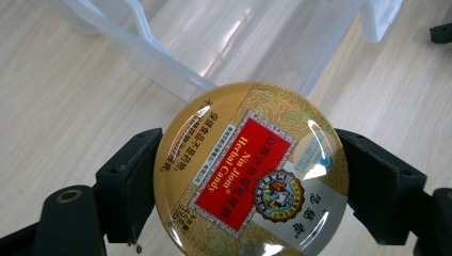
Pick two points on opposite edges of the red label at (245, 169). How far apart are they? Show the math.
Real span ~ 3.4 cm
Endpoints: (216, 216), (270, 131)
Apparent span = sqrt((270 - 216)**2 + (216 - 131)**2) = 101 px
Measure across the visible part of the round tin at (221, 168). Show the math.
Real span ~ 6.7 cm
Endpoints: (155, 168), (346, 168)
Apparent span = 346 - 155 = 191 px
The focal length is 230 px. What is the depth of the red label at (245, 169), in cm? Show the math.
Depth = focal length * real span / apparent span = 230 * 3.4 / 101 = 7.7 cm
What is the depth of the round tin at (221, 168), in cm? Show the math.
Depth = focal length * real span / apparent span = 230 * 6.7 / 191 = 8.1 cm
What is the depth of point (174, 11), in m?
0.262
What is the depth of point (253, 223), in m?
0.077
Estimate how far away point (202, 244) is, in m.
0.076
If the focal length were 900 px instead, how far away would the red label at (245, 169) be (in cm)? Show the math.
Depth = focal length * real span / apparent span = 900 * 3.4 / 101 = 30.3 cm
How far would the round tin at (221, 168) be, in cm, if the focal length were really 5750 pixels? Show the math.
Depth = focal length * real span / apparent span = 5750 * 6.7 / 191 = 201.7 cm
